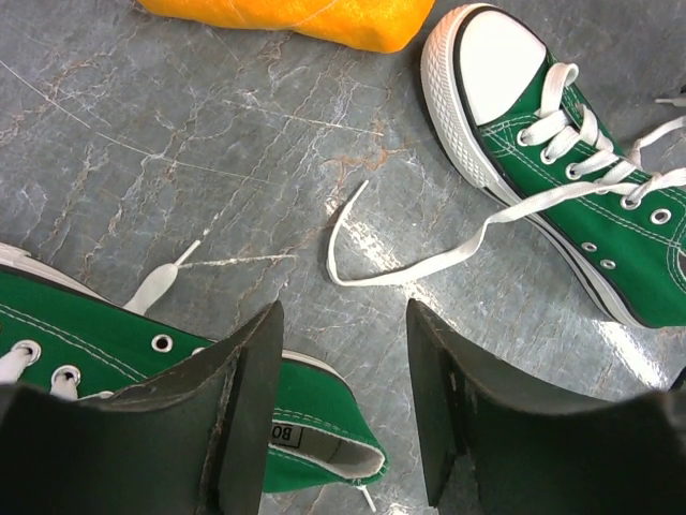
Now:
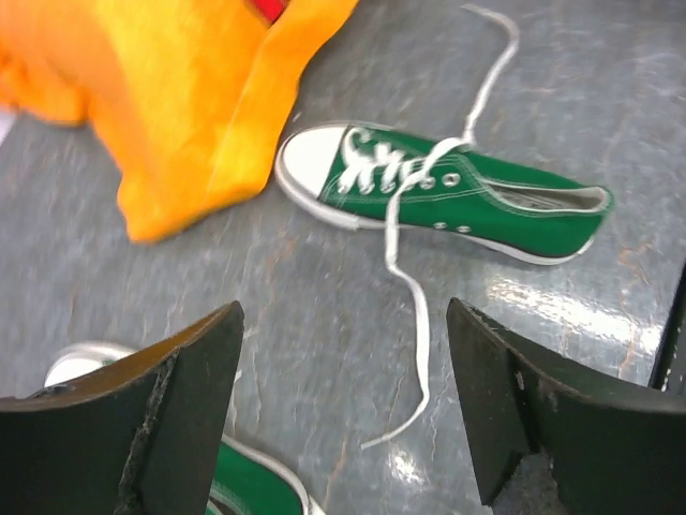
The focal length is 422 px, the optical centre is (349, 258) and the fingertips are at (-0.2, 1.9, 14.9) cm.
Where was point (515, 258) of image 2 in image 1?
[595, 300]
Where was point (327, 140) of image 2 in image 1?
[525, 54]
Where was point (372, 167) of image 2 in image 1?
[575, 138]
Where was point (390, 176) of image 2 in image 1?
[592, 164]
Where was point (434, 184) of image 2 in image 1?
[636, 207]
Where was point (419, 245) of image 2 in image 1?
[523, 240]
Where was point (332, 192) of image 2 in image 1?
[506, 133]
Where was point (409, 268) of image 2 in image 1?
[504, 262]
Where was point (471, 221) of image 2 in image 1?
[623, 262]
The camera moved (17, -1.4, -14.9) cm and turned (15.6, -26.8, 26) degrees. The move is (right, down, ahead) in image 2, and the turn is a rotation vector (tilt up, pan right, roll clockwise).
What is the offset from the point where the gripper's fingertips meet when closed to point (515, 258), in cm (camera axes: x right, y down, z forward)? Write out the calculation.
In image 1: (595, 300)
Lens distortion: small
Without the rotation = (595, 300) rotated by (-15.6, 26.8, -26) degrees = (1035, 227)
Parallax in x = 1035 − 515 = 520 px
Pixels from centre = 1035 − 349 = 686 px
Depth = (focal length × move right − pixels from centre × move ahead) ÷ parallax = (422 × 17 − 686 × (-14.9)) ÷ 520 = (7174 − (-10221.4)) ÷ 520 = 17395.4 ÷ 520 = 33.5 cm
Right of the camera ≈ 13.3 cm
Down from the camera ≈ -0.1 cm
Offset = (right, down, depth) − fingertips = (13.3, -0.1, 33.5) − (-0.2, 1.9, 14.9) = (13.5, -2.0, 18.6) cm
Between the fingers? no
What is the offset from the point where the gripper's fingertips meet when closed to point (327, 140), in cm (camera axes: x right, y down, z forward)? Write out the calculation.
In image 1: (525, 54)
Lens distortion: small
Without the rotation = (525, 54) rotated by (-15.6, 26.8, -26) degrees = (662, 32)
Parallax in x = 662 − 327 = 335 px
Pixels from centre = 662 − 349 = 313 px
Depth = (focal length × move right − pixels from centre × move ahead) ÷ parallax = (422 × 17 − 313 × (-14.9)) ÷ 335 = (7174 − (-4663.7)) ÷ 335 = 11837.7 ÷ 335 = 35.3 cm
Right of the camera ≈ -1.8 cm
Down from the camera ≈ -10.0 cm
Offset = (right, down, depth) − fingertips = (-1.8, -10.0, 35.3) − (-0.2, 1.9, 14.9) = (-1.6, -11.9, 20.4) cm
Between the fingers? no
